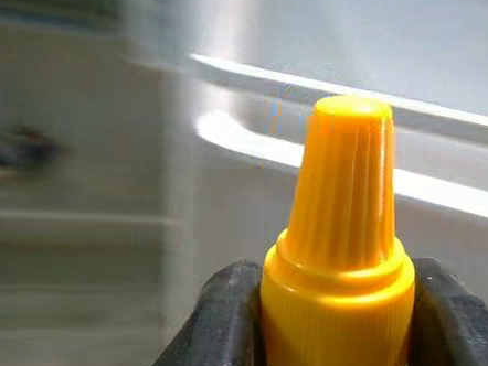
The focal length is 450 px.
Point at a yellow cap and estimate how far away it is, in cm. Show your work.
Position in the image: (337, 292)
Endpoints: (276, 244), (403, 252)
Apparent size = sqrt((403 - 276)^2 + (252 - 244)^2) = 127 px
Actual size: about 2.2 cm
Depth = focal length * actual size / apparent size = 450 * 2.2 / 127 = 7.8 cm
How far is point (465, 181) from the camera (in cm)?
24.9
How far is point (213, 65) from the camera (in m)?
0.28
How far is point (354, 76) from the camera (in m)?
0.30
